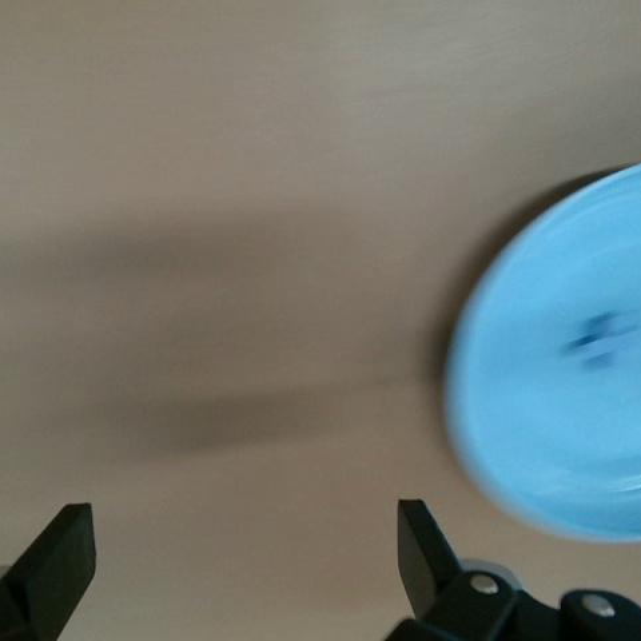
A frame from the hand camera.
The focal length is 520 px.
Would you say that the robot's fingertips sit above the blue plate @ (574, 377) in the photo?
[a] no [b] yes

a

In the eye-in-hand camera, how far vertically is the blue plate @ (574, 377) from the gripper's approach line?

up by 0.020 metres

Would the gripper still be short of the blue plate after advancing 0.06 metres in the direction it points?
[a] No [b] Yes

b

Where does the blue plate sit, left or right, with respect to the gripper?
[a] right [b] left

a

